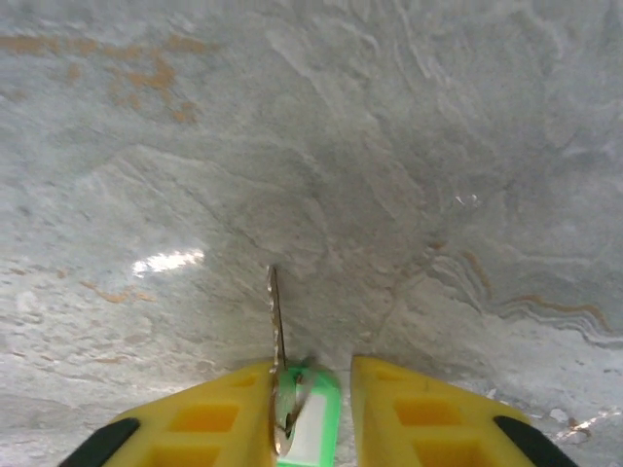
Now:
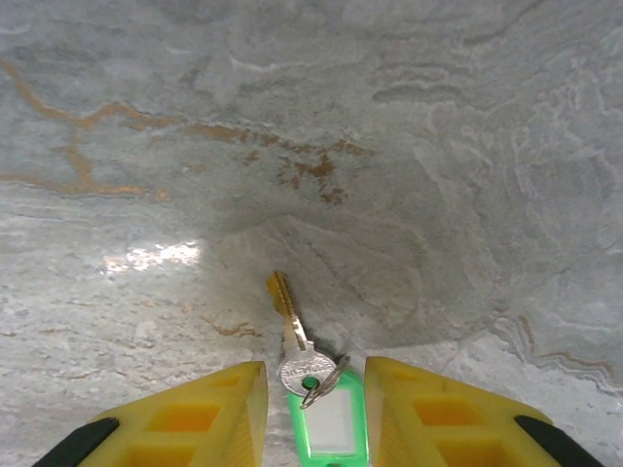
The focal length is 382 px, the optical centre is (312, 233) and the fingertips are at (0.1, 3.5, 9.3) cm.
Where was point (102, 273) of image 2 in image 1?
out of view
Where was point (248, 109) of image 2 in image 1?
[47, 6]
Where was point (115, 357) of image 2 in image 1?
[6, 337]
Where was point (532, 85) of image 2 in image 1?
out of view
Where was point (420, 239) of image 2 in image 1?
[307, 160]
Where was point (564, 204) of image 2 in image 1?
[489, 90]
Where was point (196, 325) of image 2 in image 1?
[78, 293]
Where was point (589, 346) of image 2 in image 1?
[564, 286]
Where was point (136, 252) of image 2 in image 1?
out of view
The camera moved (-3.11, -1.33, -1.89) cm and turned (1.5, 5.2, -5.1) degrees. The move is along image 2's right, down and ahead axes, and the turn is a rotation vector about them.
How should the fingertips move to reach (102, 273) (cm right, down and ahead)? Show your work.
Match in image 1: out of view, so can't triangulate
Depth ≈ 9.2 cm
Right of the camera = (x - centre x) × depth / focal length = (102 - 312) × 9.2 / 382 = -5.1 cm
Down from the camera = (y - centre y) × depth / focal length = (273 - 233) × 9.2 / 382 = 1.0 cm
Offset = (right, down, depth) - fingertips = (-5.1, 1.0, 9.2) - (0.1, 3.5, 9.3) = (-5.2, -2.5, -0.1) cm
Between the fingers? no
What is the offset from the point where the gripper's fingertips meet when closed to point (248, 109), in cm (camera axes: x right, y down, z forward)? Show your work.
Match in image 1: (47, 6)
Lens distortion: small
With the camera's turn undone = (47, 6) rotated by (-1.5, -5.2, 5.1) degrees = (20, -21)
Parallax in x = 20 - 248 = -228 px
Pixels from centre = 20 - 312 = -292 px
Depth = (focal length × move right - pixels from centre × move ahead) / parallax = (382 × (-3.11) - (-292) × (-1.89)) / (-228) = (-1188.02 - 551.88) / (-228) = -1739.9 / (-228) = 7.6 cm
Right of the camera = (x - centre x) × depth / focal length = (248 - 312) × 7.6 / 382 = -1.3 cm
Down from the camera = (y - centre y) × depth / focal length = (109 - 233) × 7.6 / 382 = -2.5 cm
Offset = (right, down, depth) - fingertips = (-1.3, -2.5, 7.6) - (0.1, 3.5, 9.3) = (-1.4, -6.0, -1.7) cm
Between the fingers? no
